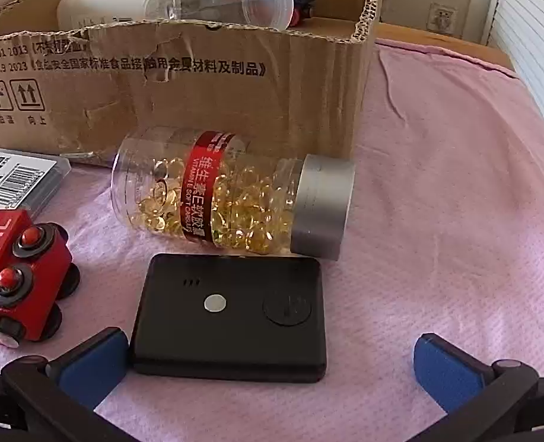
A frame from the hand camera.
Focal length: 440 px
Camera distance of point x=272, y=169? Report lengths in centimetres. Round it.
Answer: 16
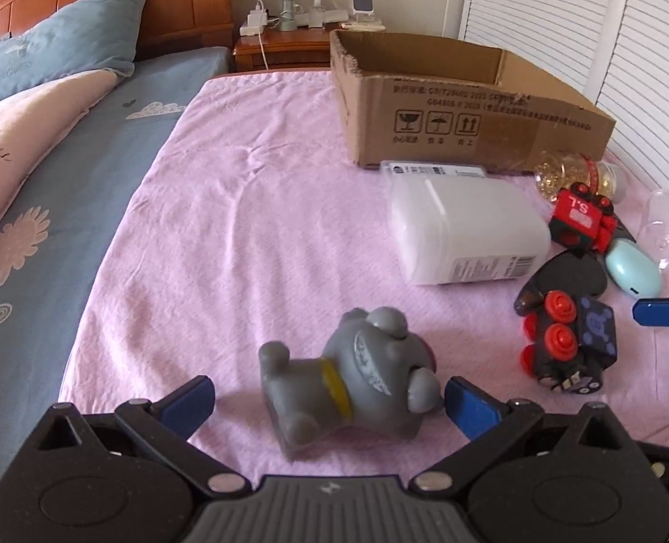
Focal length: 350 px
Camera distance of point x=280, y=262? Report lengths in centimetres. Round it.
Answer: 21
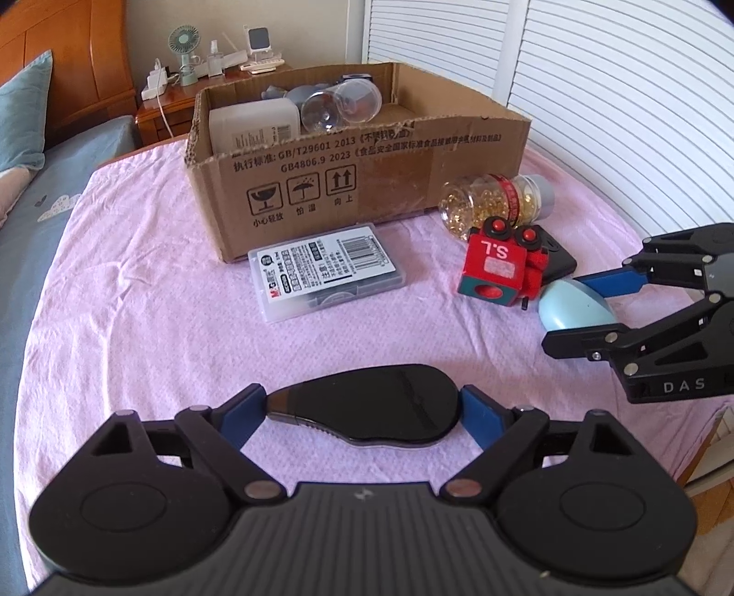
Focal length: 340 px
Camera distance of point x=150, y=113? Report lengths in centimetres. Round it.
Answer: 65
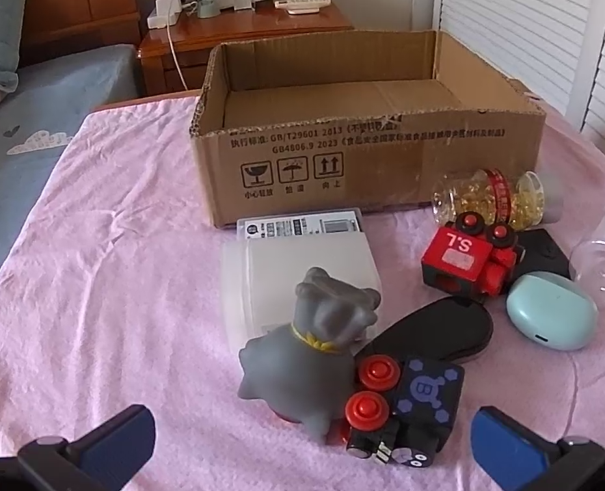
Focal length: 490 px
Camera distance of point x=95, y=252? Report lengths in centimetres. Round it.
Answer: 34
